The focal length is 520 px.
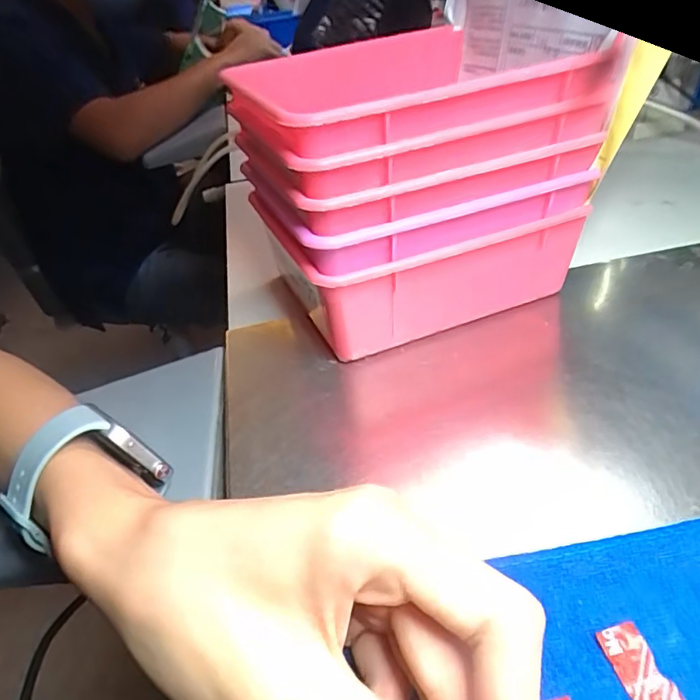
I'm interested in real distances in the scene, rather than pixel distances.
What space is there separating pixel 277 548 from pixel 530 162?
0.710 ft

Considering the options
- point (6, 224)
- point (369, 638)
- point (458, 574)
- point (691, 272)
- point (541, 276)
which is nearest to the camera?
point (458, 574)

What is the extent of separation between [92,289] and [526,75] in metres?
1.110

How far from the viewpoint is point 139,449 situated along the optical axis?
23.0 centimetres

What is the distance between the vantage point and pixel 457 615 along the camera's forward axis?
128mm

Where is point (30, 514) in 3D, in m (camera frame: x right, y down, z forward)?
(-0.128, 0.066, 0.209)

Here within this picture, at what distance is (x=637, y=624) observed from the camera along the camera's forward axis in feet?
0.583

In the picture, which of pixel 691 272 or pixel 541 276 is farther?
pixel 691 272

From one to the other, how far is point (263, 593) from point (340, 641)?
0.082 feet

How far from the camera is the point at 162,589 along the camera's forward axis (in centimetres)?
14.7

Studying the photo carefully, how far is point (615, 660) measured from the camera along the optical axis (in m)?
0.171

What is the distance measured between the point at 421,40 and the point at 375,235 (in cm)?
19.8

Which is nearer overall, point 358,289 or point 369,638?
point 369,638

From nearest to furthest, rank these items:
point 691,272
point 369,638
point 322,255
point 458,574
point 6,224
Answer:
point 458,574 → point 369,638 → point 322,255 → point 691,272 → point 6,224

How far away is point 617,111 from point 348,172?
0.147m

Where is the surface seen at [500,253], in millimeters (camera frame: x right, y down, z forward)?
(83, -53, 289)

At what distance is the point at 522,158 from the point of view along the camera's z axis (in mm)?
256

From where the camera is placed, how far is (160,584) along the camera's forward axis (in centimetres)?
14.8

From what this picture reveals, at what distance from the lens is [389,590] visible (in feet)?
0.446

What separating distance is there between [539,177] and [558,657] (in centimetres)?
21.3

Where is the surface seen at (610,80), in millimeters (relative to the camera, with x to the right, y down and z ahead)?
(126, -131, 254)

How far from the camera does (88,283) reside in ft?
3.729

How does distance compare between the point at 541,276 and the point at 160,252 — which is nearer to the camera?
the point at 541,276
